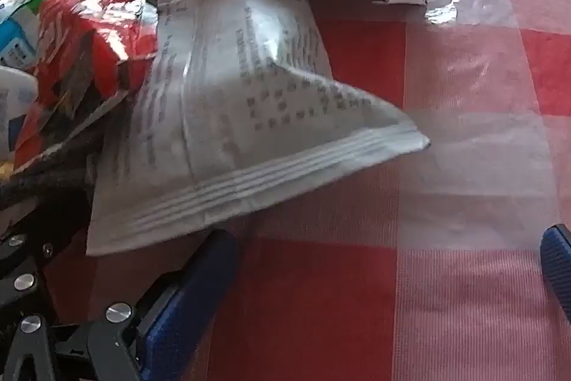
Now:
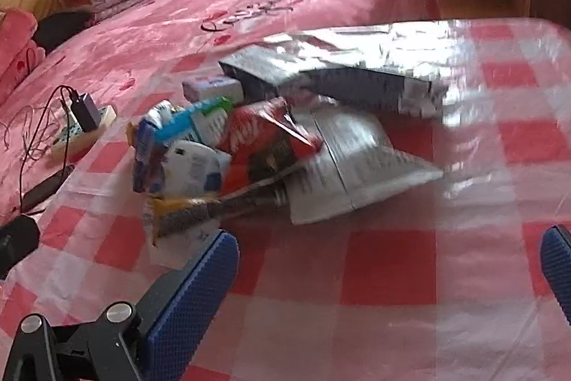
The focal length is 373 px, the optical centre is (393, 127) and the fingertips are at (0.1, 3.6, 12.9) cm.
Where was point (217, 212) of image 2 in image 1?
[9, 198]
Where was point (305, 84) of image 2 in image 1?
out of view
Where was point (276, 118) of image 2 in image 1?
[106, 8]
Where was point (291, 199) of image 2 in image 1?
[96, 191]
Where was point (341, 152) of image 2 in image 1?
[202, 77]
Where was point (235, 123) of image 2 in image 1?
[43, 25]
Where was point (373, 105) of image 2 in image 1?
out of view
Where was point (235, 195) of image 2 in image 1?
[24, 169]
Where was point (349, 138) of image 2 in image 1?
[229, 43]
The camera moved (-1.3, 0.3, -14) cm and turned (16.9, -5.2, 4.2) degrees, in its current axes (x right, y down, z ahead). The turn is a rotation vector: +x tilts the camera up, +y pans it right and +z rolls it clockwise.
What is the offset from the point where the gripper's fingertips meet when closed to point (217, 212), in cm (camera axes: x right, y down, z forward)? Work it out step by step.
Same point in image 1: (9, 198)
Lens distortion: too large to triangulate
Estimated depth ≈ 21.3 cm
Right of the camera ≈ -11.1 cm
Down from the camera ≈ 5.4 cm
Offset = (right, down, depth) - fingertips = (-11.1, 5.4, 21.3) - (0.1, 3.6, 12.9) = (-11.2, 1.8, 8.4) cm
Would the fingertips close on that exact spot? no
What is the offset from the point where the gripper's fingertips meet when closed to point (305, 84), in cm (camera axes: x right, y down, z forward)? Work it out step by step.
Same point in image 1: out of view, so can't triangulate
Estimated depth ≈ 32.8 cm
Right of the camera ≈ -8.0 cm
Down from the camera ≈ -3.9 cm
Offset = (right, down, depth) - fingertips = (-8.0, -3.9, 32.8) - (0.1, 3.6, 12.9) = (-8.1, -7.5, 19.9) cm
Would the fingertips close on that exact spot? no
